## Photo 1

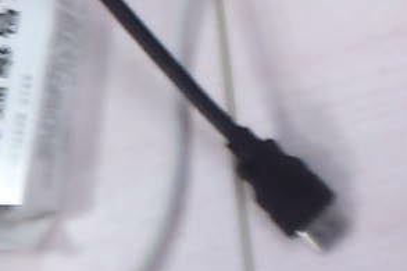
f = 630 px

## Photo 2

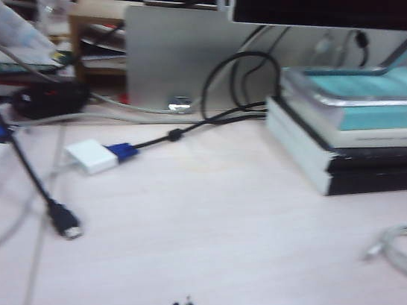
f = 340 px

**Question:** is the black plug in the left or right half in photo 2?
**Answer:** left

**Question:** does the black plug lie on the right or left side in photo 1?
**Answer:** right

